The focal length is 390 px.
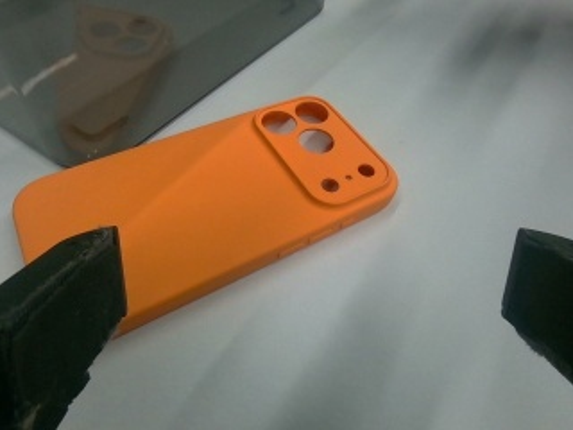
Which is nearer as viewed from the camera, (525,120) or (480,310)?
(480,310)

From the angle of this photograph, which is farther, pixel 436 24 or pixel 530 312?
pixel 436 24

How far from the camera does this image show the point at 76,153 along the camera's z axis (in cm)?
17.8

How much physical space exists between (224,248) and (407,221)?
0.088 meters

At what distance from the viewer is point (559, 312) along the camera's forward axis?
0.071 meters

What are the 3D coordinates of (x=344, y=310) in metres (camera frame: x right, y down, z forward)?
(0.023, 0.038, 0.153)

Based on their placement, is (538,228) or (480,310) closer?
(480,310)

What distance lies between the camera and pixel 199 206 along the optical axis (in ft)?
0.519

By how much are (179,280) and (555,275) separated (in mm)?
112

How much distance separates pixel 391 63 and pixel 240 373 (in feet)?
0.709

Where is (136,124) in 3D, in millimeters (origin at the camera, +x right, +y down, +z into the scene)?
(-76, -46, 196)

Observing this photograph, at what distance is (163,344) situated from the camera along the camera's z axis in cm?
13.7

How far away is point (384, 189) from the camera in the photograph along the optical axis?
0.175 metres

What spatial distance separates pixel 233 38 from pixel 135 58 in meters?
0.064

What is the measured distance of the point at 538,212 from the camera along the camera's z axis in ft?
0.644

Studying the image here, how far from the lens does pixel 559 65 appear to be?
0.280 m

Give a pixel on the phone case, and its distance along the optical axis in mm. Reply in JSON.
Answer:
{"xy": [205, 203], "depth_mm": 159}

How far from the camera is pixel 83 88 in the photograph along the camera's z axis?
0.682 feet
